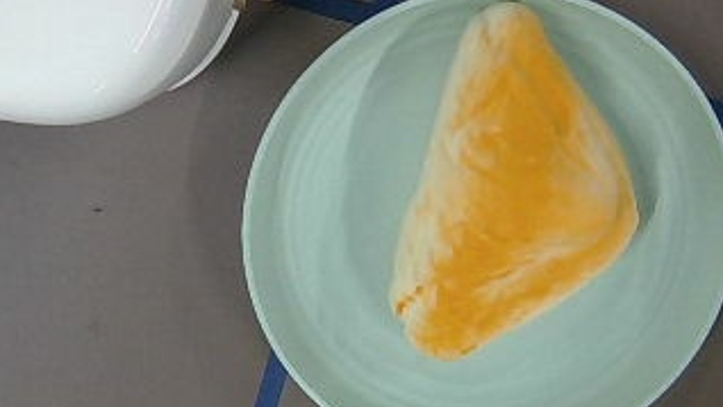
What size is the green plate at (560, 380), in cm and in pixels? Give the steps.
Actual size ≈ 19.9 cm
Edge pixels: (316, 400), (667, 50)
Size in pixels = √((667 − 316)² + (400 − 50)²) = 496 px
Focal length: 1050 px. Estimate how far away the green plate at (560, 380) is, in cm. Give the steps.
Distance from the camera = focal length × actual size / size in pixels = 1050 × 19.9 / 496 = 42.1 cm
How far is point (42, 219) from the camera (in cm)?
45.0
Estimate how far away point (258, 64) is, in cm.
43.5
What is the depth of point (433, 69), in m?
0.427
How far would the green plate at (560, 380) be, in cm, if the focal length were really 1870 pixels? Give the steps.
Distance from the camera = focal length × actual size / size in pixels = 1870 × 19.9 / 496 = 75.0 cm
